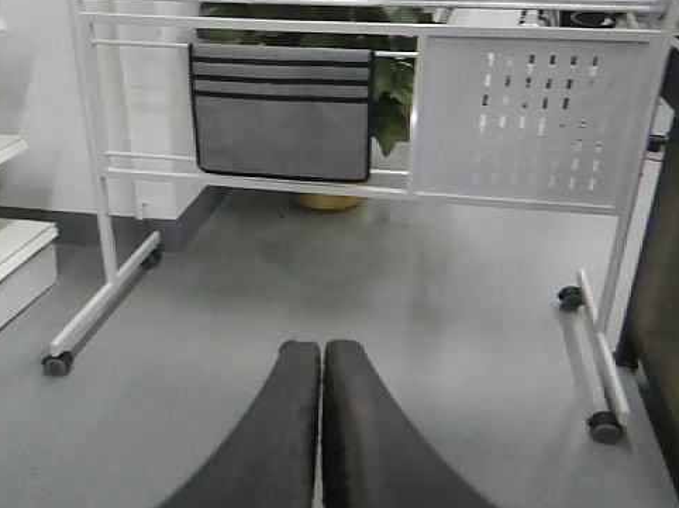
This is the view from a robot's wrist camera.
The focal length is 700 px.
Is pixel <490, 125> or is pixel <186, 507> the farther one from the camera?

Pixel <490, 125>.

From the camera's point of view, is pixel <335, 221> more than 0.95 m away?

Yes.

Relative to the camera, is pixel <438, 175> nearer than pixel <169, 58>?

Yes.

Work out how far pixel <443, 152> is from the camera's viewpoint. Roughly is fine.

1.5 m.

How far away from the viewer does pixel <207, 299> sit? Roughly is fine.

1.9 m.

What is the distance between pixel <490, 125> and pixel <169, 58>, measured point to point? Roughly is fine.

0.9 m.

What distance is there between pixel <186, 507> and pixel <438, 175>? Roughly is fine.

1.5 m.

